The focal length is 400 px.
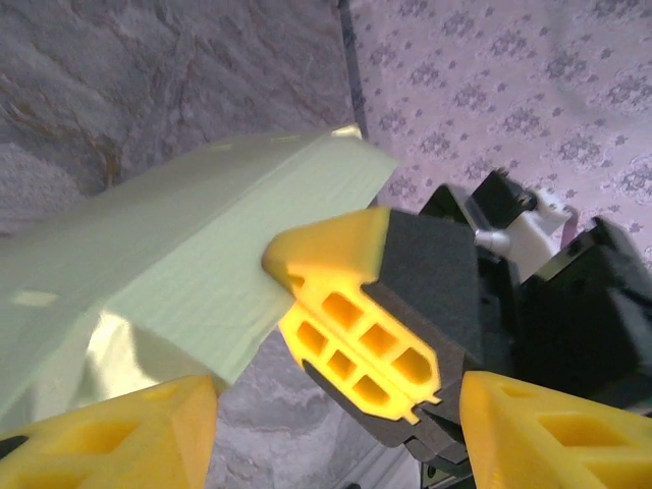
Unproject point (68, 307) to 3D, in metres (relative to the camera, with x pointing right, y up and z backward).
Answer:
(-0.062, -0.015, -0.094)

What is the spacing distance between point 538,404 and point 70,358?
0.095 metres

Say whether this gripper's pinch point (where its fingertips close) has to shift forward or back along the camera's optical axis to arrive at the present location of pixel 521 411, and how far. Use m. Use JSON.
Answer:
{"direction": "back", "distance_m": 0.024}

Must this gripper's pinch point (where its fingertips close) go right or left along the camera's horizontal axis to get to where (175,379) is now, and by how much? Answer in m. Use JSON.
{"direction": "left", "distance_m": 0.035}

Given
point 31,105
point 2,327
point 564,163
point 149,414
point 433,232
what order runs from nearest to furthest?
point 149,414
point 2,327
point 433,232
point 31,105
point 564,163

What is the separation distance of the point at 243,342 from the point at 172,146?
0.279m

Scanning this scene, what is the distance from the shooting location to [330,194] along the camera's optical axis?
0.548ft

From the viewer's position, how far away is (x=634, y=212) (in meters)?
0.507

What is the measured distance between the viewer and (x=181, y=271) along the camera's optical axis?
107 millimetres

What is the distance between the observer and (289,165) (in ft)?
0.545

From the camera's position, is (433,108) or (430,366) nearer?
(430,366)

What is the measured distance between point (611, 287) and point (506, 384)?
43 millimetres

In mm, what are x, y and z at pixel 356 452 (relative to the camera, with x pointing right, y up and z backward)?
(32, -266, -509)

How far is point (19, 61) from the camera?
0.247 meters

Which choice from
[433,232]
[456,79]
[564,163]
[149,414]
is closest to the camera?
[149,414]

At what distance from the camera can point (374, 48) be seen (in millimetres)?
696

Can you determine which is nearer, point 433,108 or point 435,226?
point 435,226

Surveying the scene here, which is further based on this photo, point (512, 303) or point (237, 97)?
point (237, 97)

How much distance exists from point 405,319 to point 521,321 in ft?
0.146

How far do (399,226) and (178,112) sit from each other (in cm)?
29.1

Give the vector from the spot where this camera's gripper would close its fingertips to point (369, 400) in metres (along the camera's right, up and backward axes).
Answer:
(0.010, -0.012, -0.028)

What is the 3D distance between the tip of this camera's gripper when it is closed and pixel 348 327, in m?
0.024

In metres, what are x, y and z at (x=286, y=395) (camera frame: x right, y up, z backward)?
(-0.046, -0.155, -0.411)

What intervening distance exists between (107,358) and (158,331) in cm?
1.2

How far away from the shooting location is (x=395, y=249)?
11.4cm

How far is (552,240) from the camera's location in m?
0.167

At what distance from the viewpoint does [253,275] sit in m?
0.117
